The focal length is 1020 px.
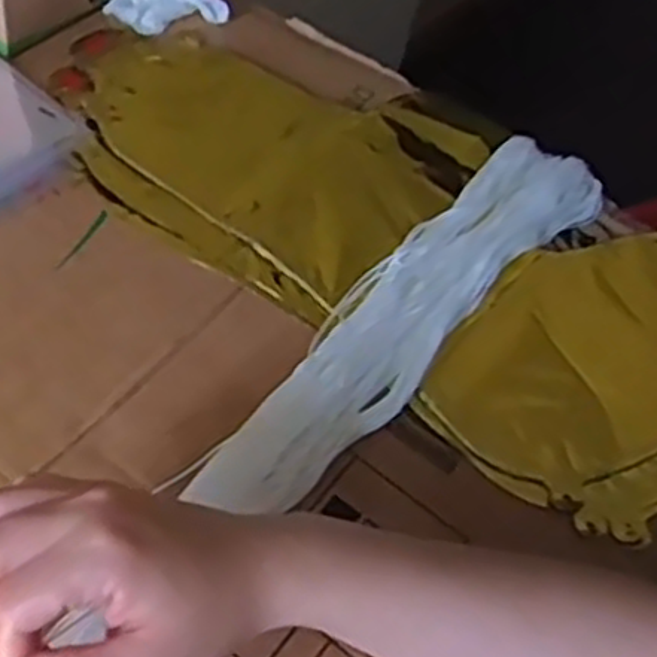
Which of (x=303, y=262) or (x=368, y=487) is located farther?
(x=303, y=262)

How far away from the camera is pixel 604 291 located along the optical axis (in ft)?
1.881

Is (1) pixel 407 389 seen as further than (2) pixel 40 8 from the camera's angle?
No

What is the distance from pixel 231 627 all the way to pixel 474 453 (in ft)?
0.661

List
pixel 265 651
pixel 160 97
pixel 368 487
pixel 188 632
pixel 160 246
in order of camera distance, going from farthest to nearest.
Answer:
pixel 160 97 > pixel 160 246 > pixel 368 487 > pixel 265 651 > pixel 188 632

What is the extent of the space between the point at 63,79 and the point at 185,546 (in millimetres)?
379

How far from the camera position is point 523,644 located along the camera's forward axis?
0.393m

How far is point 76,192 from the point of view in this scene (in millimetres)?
555

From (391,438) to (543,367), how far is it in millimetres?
103

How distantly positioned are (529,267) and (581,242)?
0.150 feet

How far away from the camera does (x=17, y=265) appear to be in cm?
51.9

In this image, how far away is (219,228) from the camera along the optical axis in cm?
54.9

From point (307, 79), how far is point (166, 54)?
0.297 feet

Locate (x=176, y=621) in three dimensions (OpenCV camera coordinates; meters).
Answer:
(-0.049, 0.095, 0.327)

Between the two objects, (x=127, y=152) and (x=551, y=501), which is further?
(x=127, y=152)

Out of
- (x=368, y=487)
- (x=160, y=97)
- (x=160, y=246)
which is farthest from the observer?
(x=160, y=97)

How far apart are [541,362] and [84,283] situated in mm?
243

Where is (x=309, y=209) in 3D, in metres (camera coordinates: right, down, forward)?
(-0.011, -0.063, 0.543)

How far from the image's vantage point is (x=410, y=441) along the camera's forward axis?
1.641 feet

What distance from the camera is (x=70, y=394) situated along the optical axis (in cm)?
47.5

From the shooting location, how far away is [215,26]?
2.163 feet

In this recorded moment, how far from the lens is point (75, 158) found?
1.853ft

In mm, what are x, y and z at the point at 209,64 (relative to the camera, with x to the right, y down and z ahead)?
(-73, -161, 619)
